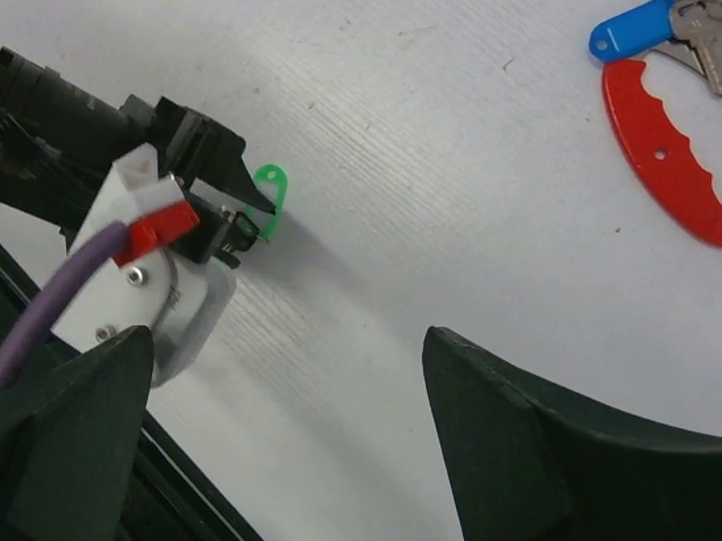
Suppose another picture is butted against this photo's left edge. Is the bare silver key @ (697,20) nearer that shared border than the opposite edge?
Options: yes | no
Answer: no
If the image were rotated a full 360 degrees, which side would the bare silver key @ (697,20) be on, left or right?
Options: left | right
Answer: right
